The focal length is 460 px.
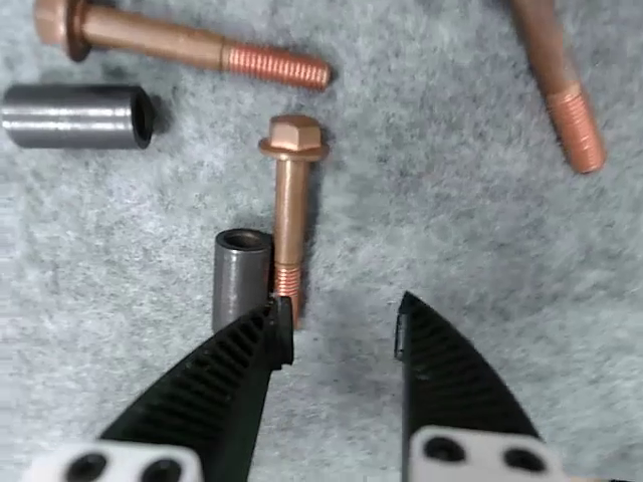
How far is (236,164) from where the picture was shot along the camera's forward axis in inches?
6.04

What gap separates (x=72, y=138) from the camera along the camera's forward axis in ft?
0.438

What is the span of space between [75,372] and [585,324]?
0.207 m

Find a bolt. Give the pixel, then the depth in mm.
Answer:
(289, 216), 150 mm

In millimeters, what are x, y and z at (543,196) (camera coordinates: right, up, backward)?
(84, 14, -163)

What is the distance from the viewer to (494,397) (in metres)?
0.088

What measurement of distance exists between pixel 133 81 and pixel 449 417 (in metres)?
0.128

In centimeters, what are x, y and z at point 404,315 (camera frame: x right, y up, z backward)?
(2.5, -2.1, -12.0)

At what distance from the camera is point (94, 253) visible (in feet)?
0.538

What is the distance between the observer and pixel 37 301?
6.70 inches

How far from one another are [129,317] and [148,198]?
5.0cm

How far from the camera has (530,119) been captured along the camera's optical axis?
0.498ft

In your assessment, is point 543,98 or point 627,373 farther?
point 627,373

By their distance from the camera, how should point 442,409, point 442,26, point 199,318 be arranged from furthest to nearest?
point 199,318, point 442,26, point 442,409

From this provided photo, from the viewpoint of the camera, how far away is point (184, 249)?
165mm

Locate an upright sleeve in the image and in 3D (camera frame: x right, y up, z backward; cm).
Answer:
(242,276), at (-2.2, -1.4, -15.0)

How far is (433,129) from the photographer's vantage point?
15.1cm

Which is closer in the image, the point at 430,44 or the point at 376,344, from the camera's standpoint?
the point at 430,44

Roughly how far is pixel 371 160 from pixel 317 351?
8.2 cm
